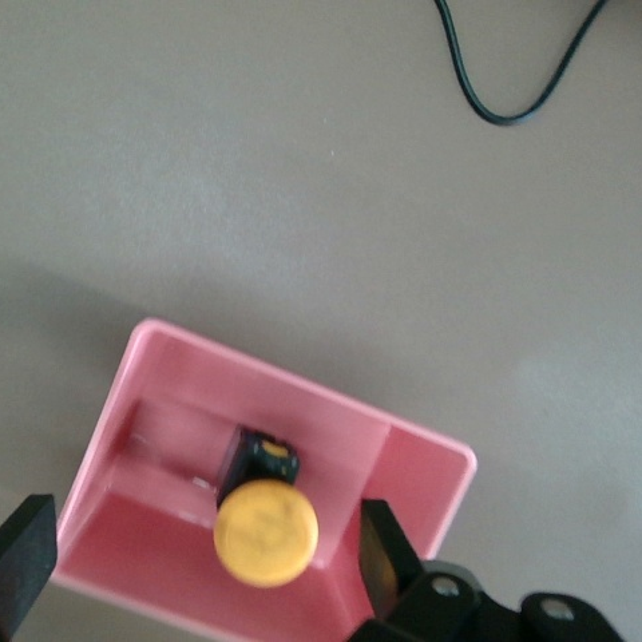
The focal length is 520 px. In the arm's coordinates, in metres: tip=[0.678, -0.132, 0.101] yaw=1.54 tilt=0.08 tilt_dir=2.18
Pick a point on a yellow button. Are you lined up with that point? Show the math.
Yellow button: at (268, 527)
Going straight down, the gripper lands at: (210, 426)
Error right in the image ≈ 0.021 m
Error up in the image ≈ -0.018 m
Image right, in the arm's axes = (cos(yaw), sin(yaw)) = (cos(1.54), sin(1.54)) = (0.031, 1.000)
Image up, in the arm's axes = (-sin(yaw), cos(yaw)) = (-1.000, 0.031)
Move = error right × image right + error up × image up = 0.021 × (0.031, 1.000) + (-0.018) × (-1.000, 0.031) = (0.019, 0.020) m
Target = tip + move = (0.678, -0.132) + (0.019, 0.020) = (0.697, -0.112) m
Distance to move = √(0.019² + 0.020²) = 0.028 m
Lined up (within 0.02 m)? 0.028 ≥ 0.02, so no
